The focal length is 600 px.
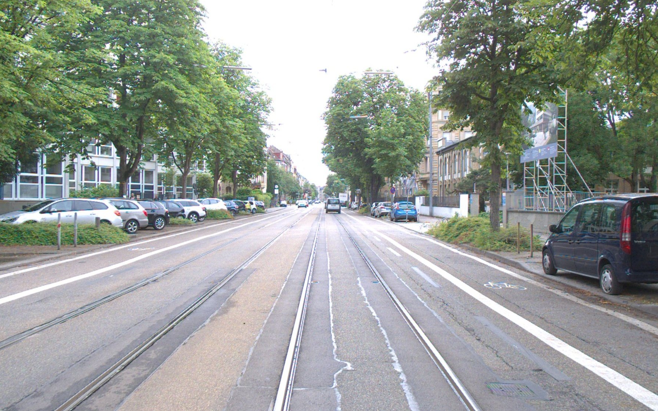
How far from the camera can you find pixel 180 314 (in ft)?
27.1

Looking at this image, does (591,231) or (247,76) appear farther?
(247,76)

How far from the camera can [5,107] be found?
769 inches

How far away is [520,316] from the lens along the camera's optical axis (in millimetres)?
8249

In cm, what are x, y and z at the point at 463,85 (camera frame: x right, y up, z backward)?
(480, 410, -2127)

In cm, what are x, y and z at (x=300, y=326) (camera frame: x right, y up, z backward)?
(-35, -143, -740)

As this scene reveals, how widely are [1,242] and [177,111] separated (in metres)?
12.9

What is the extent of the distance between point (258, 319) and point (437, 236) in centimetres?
2021

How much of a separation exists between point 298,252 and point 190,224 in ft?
58.2

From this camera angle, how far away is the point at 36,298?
31.3ft

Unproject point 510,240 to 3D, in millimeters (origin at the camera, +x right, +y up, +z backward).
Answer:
(6032, -1095, -19777)

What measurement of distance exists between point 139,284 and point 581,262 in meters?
8.80

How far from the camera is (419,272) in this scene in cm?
1309

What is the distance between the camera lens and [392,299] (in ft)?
30.8

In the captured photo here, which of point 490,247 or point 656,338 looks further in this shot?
point 490,247

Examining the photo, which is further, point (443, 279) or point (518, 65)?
point (518, 65)

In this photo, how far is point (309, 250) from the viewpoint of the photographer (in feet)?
60.2

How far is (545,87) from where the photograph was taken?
1901cm

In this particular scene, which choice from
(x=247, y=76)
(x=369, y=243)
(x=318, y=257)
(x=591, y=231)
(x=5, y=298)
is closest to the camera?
(x=5, y=298)

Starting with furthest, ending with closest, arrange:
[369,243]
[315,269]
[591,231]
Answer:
1. [369,243]
2. [315,269]
3. [591,231]

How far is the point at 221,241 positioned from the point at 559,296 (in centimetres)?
1444

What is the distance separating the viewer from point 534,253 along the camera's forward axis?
17653 millimetres

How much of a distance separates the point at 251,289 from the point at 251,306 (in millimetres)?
1577
